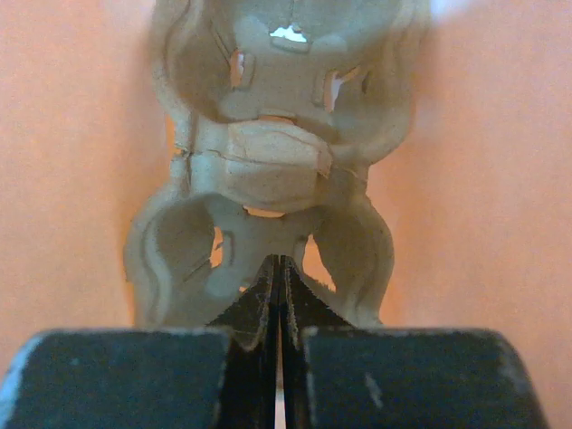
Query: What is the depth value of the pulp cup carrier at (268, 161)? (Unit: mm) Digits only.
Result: 129
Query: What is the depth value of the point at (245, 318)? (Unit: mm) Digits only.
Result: 85
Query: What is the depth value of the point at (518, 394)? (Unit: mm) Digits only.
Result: 31
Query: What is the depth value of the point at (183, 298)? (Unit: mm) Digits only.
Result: 148
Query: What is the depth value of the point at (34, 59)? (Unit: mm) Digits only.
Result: 181
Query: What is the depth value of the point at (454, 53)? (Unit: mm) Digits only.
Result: 184
